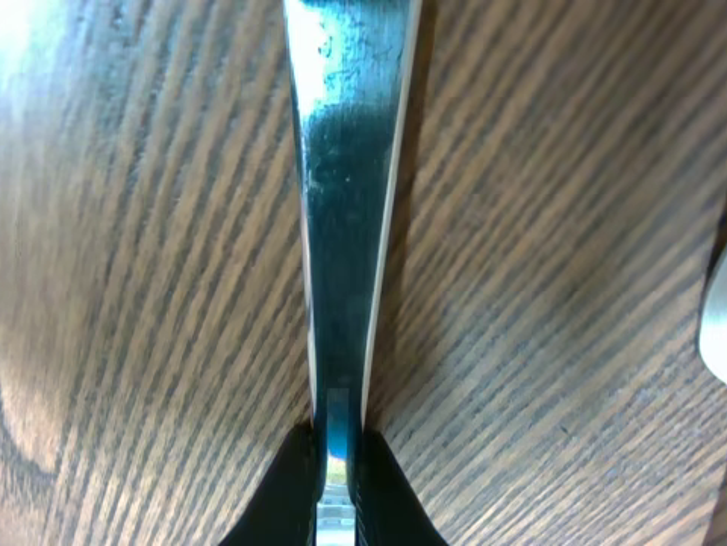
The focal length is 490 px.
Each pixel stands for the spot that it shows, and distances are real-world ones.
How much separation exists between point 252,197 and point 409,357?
0.04 meters

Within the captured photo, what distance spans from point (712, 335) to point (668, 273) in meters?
0.02

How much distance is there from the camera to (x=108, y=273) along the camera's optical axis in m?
0.07

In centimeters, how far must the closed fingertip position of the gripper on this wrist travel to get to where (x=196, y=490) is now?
3.1

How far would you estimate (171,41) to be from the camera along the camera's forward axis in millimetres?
56

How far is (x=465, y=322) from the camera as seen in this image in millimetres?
80

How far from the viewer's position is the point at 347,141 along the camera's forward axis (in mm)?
63

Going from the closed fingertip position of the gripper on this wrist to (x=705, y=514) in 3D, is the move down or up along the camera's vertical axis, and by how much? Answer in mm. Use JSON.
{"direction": "down", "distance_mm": 22}

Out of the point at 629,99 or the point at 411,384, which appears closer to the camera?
the point at 629,99

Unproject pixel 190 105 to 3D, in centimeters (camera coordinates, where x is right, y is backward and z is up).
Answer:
(-2.1, -5.9, 2.1)

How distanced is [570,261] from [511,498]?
0.195ft

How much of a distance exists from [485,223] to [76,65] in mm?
56

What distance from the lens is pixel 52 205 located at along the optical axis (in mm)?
65

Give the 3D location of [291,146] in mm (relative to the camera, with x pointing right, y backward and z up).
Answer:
(-9, -63, 16)

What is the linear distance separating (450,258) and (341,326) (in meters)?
0.02

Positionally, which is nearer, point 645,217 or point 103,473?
point 645,217

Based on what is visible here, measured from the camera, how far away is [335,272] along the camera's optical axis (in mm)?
73

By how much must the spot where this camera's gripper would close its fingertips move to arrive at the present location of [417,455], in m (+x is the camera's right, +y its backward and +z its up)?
(0.016, -0.003, -0.002)

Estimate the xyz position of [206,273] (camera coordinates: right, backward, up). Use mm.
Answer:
(-23, -72, 0)

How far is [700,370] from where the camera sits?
0.297 feet

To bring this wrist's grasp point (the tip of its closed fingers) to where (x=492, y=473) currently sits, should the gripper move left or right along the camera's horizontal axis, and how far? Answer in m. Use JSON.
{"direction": "right", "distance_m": 0.032}

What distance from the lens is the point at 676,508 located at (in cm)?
11.4

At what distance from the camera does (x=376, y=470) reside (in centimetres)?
7.5

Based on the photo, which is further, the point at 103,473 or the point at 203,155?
the point at 103,473

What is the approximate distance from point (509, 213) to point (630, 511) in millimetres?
86
